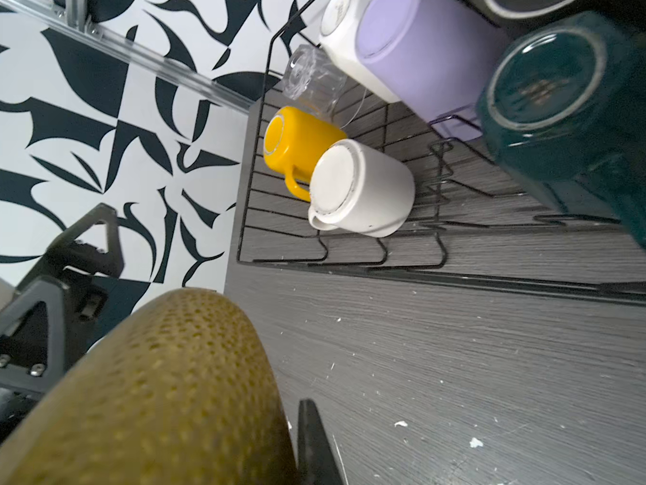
| the white mug @ [361, 187] aperture needed (meters) | 0.107 |
| deeper object, the yellow mug @ [300, 135] vs the white mug @ [361, 187] | yellow mug |
